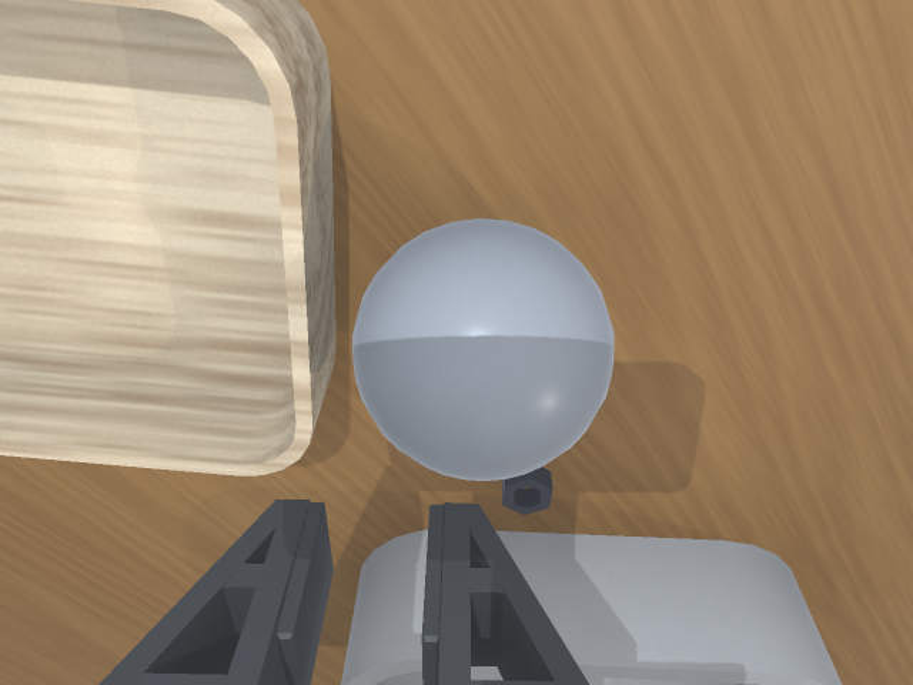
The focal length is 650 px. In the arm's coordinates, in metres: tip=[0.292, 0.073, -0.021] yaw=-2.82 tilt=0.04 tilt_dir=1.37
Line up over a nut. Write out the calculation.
Nut: at (528, 495)
Where the gripper would land: (396, 432)
Error right in the image ~ 0.030 m
Error up in the image ~ -0.062 m
Image right, in the arm's axes = (cos(yaw), sin(yaw)) = (cos(-2.82), sin(-2.82)) = (-0.949, -0.316)
Image up, in the arm's axes = (-sin(yaw), cos(yaw)) = (0.316, -0.949)
Move = error right * image right + error up * image up = 0.030 * (-0.949, -0.316) + (-0.062) * (0.316, -0.949) = (-0.048, 0.049) m
Goal = tip + move = (0.292, 0.073) + (-0.048, 0.049) = (0.244, 0.122) m
Distance to move = sqrt((-0.048)**2 + 0.049**2) = 0.069 m
Lined up before moving (within 0.02 m)? 0.069 >= 0.02, so no
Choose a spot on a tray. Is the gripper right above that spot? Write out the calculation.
Tray: at (164, 233)
Where the gripper would land: (396, 432)
Error right in the image ~ -0.052 m
Error up in the image ~ 0.016 m
Image right, in the arm's axes = (cos(yaw), sin(yaw)) = (cos(-2.82), sin(-2.82)) = (-0.949, -0.316)
Image up, in the arm's axes = (-sin(yaw), cos(yaw)) = (0.316, -0.949)
Move = error right * image right + error up * image up = -0.052 * (-0.949, -0.316) + 0.016 * (0.316, -0.949) = (0.054, 0.001) m
Goal = tip + move = (0.292, 0.073) + (0.054, 0.001) = (0.346, 0.074) m
Distance to move = sqrt(0.054**2 + 0.001**2) = 0.054 m
Lined up (within 0.02 m)? 0.054 >= 0.02, so no
